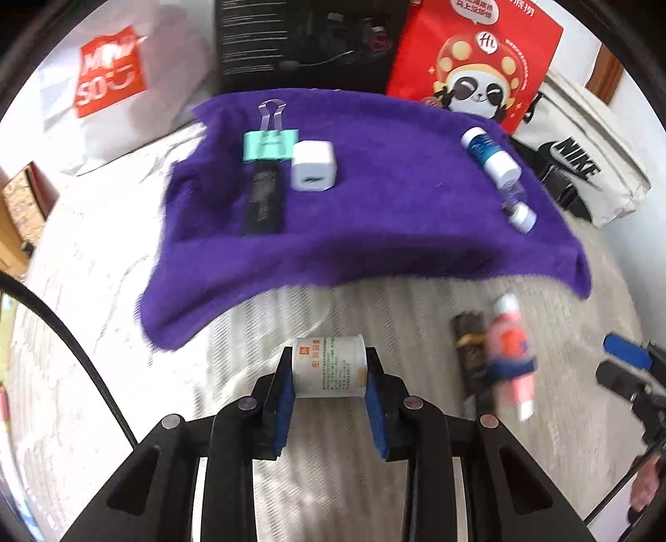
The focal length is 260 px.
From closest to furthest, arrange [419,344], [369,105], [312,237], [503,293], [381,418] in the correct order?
[381,418] < [312,237] < [419,344] < [503,293] < [369,105]

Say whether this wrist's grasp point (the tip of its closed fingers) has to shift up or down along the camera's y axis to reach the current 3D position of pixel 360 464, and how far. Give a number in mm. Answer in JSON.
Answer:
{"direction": "down", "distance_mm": 54}

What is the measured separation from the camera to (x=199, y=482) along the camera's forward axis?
9.0 centimetres

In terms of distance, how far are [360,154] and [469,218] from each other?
0.363ft

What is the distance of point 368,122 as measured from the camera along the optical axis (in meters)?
0.231

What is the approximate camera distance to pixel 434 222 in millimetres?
178

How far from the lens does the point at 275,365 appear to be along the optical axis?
0.127 meters

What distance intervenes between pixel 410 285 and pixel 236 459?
13.6 cm

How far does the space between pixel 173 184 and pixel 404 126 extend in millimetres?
244

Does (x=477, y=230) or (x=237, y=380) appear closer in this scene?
(x=237, y=380)

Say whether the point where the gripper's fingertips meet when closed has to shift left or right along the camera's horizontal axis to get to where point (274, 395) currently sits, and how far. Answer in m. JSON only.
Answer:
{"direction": "left", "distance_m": 0.019}

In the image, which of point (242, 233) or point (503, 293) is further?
point (503, 293)

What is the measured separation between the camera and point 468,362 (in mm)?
128

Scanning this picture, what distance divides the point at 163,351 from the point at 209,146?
14.1 cm

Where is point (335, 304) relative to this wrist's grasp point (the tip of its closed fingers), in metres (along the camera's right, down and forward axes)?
(0.004, -0.026, 0.015)

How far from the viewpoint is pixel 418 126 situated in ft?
0.784

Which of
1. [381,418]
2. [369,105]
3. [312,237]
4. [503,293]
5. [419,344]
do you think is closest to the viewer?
[381,418]

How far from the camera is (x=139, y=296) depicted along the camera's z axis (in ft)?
0.436

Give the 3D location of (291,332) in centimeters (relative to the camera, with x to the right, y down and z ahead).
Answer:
(-2.0, 2.3, 13.5)

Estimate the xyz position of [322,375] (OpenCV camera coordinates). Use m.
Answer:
(-0.003, 0.036, 0.103)

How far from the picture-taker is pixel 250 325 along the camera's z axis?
0.441ft

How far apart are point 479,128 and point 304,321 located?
11.65 inches

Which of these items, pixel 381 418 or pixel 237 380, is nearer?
pixel 381 418

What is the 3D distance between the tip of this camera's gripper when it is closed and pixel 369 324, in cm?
3.0

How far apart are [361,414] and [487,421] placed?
7.0 cm

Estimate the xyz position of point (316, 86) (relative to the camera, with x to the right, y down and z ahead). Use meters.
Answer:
(-0.014, -0.242, 0.235)

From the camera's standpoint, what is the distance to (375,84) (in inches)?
9.40
